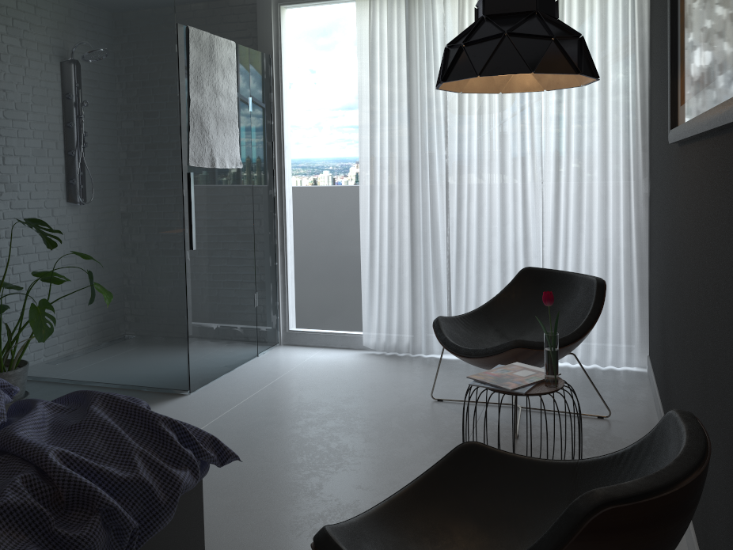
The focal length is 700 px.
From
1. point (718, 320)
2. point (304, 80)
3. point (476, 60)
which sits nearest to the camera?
point (718, 320)

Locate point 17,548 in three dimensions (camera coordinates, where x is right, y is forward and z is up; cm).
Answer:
(-71, 149, -56)

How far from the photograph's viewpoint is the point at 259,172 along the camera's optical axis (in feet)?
15.7

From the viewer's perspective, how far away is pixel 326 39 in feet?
15.8

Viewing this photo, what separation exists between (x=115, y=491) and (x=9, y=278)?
10.4ft

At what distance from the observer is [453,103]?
14.7 ft

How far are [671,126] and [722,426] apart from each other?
4.20ft

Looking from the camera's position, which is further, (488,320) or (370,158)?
(370,158)

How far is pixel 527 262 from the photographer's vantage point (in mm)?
4449

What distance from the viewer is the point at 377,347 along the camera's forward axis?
488 cm

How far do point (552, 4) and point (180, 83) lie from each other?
217cm

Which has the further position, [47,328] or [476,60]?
[47,328]

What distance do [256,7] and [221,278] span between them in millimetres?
2055

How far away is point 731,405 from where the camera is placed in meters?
1.61

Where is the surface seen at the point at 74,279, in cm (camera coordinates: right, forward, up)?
(-176, 423, -3)

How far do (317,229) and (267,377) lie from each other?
1183 mm

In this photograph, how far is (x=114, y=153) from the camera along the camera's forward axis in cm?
402

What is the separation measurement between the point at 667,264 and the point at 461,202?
5.46 feet

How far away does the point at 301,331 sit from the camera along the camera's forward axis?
515 centimetres

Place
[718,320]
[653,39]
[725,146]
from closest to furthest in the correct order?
[725,146]
[718,320]
[653,39]

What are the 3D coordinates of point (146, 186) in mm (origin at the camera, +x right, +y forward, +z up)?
(-1260, 3982, 509)

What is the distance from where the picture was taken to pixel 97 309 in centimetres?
420

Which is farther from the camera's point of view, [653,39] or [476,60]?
[653,39]
